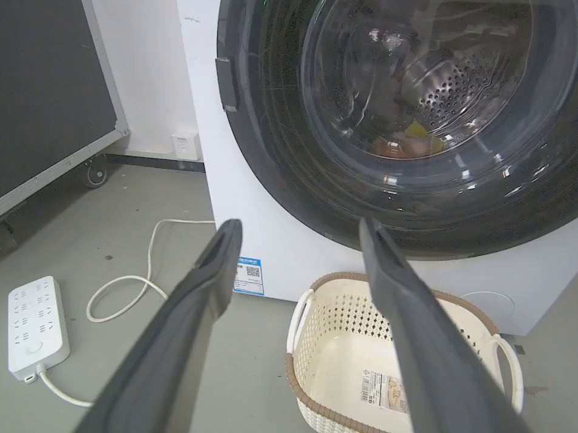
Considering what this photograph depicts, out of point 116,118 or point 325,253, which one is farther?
point 116,118

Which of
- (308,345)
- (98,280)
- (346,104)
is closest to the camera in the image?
(346,104)

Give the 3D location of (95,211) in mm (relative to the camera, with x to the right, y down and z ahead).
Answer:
(-633, -16, 987)

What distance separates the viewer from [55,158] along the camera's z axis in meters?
0.872

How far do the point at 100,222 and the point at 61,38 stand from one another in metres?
0.537

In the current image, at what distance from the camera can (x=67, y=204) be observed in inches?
40.26

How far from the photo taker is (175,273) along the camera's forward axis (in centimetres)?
74.8

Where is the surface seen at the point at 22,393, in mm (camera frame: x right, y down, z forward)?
(-480, 318, 529)

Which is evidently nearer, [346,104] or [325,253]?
[346,104]

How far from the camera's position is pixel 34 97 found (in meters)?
0.778

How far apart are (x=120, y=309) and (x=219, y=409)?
1.086 feet

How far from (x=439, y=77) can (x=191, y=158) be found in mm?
952

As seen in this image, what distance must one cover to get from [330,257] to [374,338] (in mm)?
195

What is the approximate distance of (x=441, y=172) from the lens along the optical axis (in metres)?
0.419

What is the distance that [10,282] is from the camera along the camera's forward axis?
747mm

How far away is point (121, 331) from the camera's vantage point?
24.58 inches

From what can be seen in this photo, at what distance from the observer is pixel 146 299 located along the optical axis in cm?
68.9

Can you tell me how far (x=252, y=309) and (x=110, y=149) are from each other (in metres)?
0.970

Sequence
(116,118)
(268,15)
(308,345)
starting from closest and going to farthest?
1. (268,15)
2. (308,345)
3. (116,118)

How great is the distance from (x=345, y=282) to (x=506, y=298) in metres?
0.283

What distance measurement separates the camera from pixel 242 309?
2.141 feet

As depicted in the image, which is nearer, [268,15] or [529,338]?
[268,15]

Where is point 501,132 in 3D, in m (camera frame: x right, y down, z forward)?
(0.283, -0.112, 0.372)
